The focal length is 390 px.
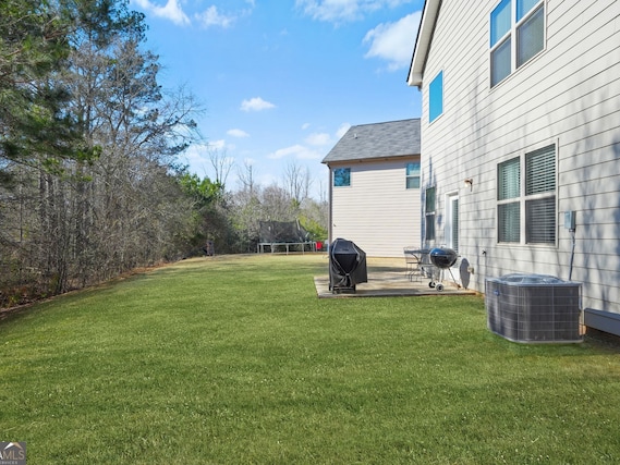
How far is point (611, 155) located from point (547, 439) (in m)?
2.95

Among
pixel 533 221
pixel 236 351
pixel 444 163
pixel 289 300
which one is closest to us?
pixel 236 351

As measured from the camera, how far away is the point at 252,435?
2.28 metres

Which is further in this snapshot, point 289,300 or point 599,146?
point 289,300

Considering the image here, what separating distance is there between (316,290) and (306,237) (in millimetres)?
17470

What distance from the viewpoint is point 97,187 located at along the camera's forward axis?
13.0 metres

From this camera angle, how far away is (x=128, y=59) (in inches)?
640

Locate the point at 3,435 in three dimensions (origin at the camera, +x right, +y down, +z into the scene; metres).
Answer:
(-1.87, 1.24, 2.35)

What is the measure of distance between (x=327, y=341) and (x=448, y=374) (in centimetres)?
138

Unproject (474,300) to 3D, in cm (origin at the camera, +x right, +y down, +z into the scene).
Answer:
(271, 111, 645)

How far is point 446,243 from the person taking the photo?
331 inches

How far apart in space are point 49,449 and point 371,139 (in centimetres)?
1640

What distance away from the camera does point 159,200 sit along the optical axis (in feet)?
54.2

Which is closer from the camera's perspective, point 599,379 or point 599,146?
point 599,379

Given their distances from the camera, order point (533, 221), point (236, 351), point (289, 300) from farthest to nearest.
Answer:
point (289, 300) → point (533, 221) → point (236, 351)

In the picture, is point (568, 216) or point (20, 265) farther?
point (20, 265)

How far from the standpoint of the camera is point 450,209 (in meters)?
8.31

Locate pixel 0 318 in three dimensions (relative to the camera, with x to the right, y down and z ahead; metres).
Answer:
(-6.01, 1.67, 7.48)

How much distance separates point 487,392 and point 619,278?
2.00 meters

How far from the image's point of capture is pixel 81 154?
6858 mm

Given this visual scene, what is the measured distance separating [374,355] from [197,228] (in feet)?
65.7

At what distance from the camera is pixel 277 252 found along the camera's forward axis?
24.0 meters

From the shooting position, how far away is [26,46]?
542 cm
